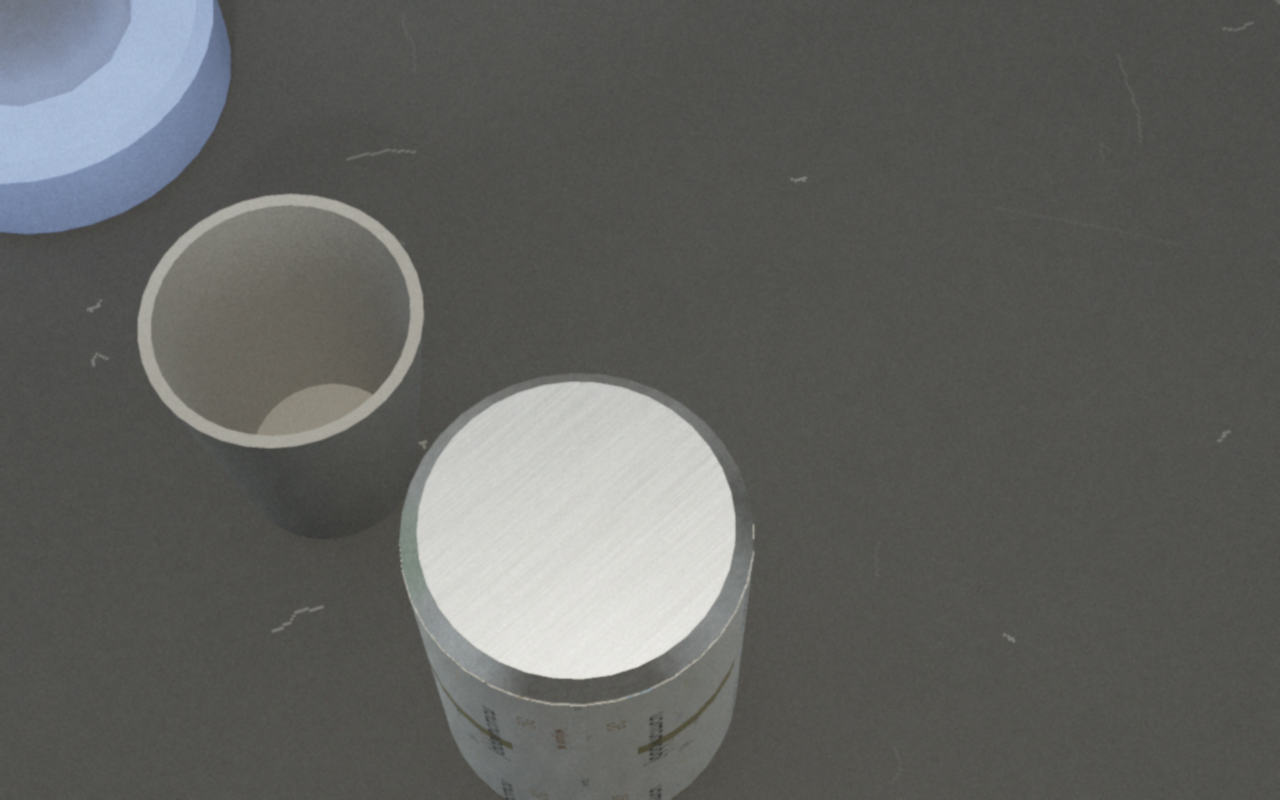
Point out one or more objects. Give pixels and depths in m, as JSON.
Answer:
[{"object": "cup", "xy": [293, 357], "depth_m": 0.550}]

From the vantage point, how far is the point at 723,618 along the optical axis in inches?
16.78

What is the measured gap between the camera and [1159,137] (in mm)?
600

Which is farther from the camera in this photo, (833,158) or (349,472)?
(833,158)

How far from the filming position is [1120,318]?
0.575 metres

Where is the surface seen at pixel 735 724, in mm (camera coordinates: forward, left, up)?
(527, -24, -82)

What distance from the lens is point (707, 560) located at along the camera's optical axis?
0.428 m

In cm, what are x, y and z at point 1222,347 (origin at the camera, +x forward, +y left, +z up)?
(57.1, -16.0, 1.4)

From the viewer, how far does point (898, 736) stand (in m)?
0.525

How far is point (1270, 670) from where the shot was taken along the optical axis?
0.532 metres

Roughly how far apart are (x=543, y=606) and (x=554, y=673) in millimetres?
14

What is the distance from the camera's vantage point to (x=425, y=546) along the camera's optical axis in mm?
430

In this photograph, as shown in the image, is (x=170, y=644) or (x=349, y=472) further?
(x=170, y=644)

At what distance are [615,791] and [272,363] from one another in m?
0.149

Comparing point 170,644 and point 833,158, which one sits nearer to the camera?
point 170,644

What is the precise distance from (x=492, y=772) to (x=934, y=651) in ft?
0.393

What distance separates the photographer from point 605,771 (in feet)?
1.536

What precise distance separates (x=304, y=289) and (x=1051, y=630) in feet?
0.688
